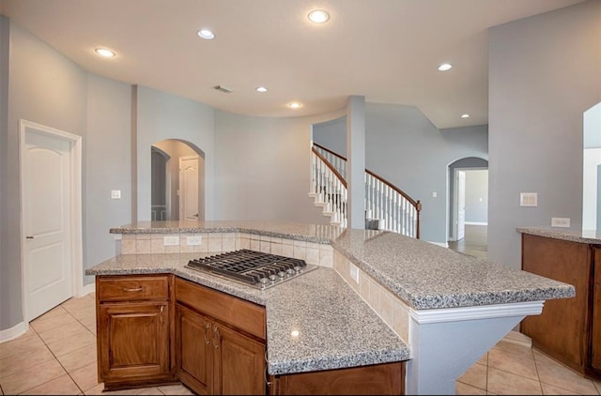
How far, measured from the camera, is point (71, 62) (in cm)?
334

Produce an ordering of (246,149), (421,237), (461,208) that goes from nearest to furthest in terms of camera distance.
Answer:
(246,149) → (421,237) → (461,208)

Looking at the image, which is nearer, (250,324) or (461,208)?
(250,324)

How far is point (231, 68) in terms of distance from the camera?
347 centimetres

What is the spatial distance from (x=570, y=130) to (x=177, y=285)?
10.1 feet

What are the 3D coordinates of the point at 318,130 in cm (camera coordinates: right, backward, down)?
(48, -771, -178)

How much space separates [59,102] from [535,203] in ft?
15.6

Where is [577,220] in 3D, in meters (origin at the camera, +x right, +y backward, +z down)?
(2.14, -2.25, 0.17)

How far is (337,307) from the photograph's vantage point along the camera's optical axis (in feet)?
3.93

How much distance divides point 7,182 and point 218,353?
2511 millimetres

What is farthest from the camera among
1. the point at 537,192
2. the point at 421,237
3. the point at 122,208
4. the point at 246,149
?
the point at 421,237

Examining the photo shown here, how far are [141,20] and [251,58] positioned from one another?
42.8 inches

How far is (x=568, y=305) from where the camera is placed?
2047mm

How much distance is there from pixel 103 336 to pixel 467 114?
243 inches

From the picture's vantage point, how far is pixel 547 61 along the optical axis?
2.35 m

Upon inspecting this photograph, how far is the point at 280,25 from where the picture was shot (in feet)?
8.41

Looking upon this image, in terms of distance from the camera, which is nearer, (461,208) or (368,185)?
(368,185)

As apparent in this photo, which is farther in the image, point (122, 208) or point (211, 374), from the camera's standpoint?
point (122, 208)

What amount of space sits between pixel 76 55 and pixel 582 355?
17.2 feet

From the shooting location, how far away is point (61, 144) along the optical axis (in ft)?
10.9

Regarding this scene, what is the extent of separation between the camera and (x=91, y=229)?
3.64 meters

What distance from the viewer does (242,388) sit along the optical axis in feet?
4.55

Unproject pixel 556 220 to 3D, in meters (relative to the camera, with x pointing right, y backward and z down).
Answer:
(2.04, -2.33, 0.18)
